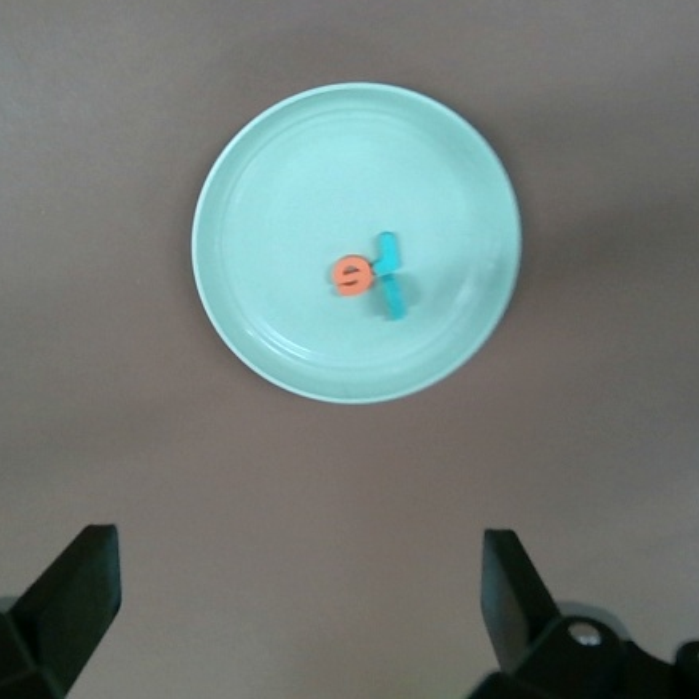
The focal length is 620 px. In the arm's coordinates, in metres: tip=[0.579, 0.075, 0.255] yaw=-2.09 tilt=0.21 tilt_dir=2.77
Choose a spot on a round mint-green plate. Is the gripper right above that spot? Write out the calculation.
Round mint-green plate: at (346, 163)
Where the gripper would land: (314, 286)
Offset right in the picture ≈ 0.021 m
Offset up in the picture ≈ 0.078 m
Picture right, in the arm's axes = (cos(yaw), sin(yaw)) = (cos(-2.09), sin(-2.09)) = (-0.496, -0.868)
Picture up, in the arm's axes = (-sin(yaw), cos(yaw)) = (0.868, -0.496)
Move = offset right × picture right + offset up × picture up = 0.021 × (-0.496, -0.868) + 0.078 × (0.868, -0.496) = (0.057, -0.057) m
Target = tip + move = (0.579, 0.075) + (0.057, -0.057) = (0.636, 0.018) m
Distance to move = √(0.057² + (-0.057)²) = 0.081 m
Lined up (within 0.02 m)? 0.081 ≥ 0.02, so no
